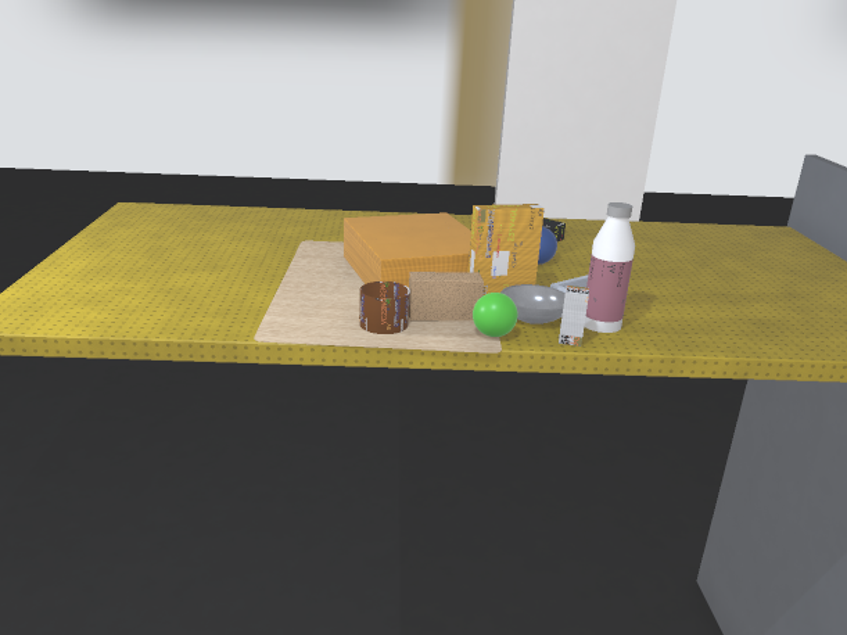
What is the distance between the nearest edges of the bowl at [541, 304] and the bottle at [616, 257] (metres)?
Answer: 0.018
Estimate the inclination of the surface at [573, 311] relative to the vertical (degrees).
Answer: 0
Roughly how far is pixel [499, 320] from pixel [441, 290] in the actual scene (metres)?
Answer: 0.097
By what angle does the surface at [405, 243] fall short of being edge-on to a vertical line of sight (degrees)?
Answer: 90
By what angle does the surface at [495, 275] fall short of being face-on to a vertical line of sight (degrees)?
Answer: 90
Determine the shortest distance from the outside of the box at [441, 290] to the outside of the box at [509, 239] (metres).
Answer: 0.020
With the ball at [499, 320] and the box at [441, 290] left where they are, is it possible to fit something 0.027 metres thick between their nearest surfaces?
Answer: nope
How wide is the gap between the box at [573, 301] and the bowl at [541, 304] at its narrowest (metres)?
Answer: 0.015
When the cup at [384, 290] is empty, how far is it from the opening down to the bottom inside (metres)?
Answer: 0.045
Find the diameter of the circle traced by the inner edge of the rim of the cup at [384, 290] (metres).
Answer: 0.061
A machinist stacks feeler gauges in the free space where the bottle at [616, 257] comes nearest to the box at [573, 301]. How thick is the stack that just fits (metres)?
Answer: 0.035
